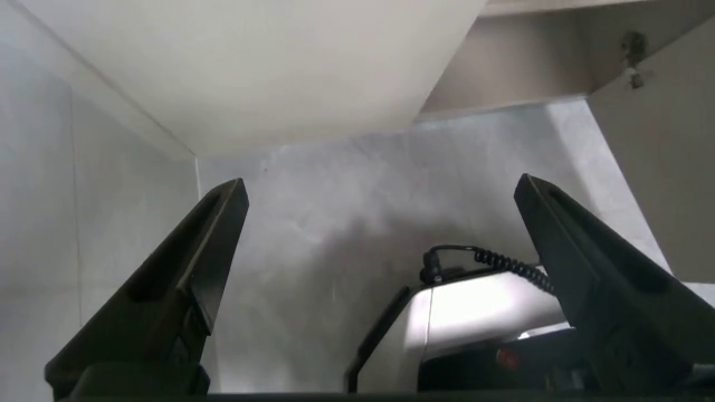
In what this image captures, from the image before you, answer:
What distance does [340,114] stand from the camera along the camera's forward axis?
1.908 ft

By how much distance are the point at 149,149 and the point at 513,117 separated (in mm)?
757

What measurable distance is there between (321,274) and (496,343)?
1.190ft

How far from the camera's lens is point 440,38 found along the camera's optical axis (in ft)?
1.38

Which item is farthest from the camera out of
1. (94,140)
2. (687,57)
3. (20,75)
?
(687,57)

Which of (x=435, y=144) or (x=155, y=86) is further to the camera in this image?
(x=435, y=144)

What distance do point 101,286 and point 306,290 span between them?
0.41 meters

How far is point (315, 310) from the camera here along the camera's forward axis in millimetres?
742

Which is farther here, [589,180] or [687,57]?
[589,180]

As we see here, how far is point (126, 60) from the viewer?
350 mm

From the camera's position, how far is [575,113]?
2.860 feet

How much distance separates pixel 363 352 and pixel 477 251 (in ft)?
0.75

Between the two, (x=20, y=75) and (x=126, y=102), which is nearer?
(x=20, y=75)

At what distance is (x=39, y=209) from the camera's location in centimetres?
30.5

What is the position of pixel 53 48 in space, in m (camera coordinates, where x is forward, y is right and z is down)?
(0.316, -0.267, -0.139)

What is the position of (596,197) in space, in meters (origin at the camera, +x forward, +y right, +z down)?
(0.838, 0.556, -0.021)

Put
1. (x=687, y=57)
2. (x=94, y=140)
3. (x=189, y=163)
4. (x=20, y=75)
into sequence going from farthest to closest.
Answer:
(x=189, y=163)
(x=687, y=57)
(x=94, y=140)
(x=20, y=75)

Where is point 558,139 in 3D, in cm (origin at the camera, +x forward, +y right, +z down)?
(85.6, 47.6, -15.9)

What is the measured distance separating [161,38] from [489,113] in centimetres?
71.6

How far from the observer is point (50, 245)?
0.31 meters

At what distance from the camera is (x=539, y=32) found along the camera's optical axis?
0.73 meters

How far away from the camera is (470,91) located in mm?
708

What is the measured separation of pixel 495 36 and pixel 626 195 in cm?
49.1
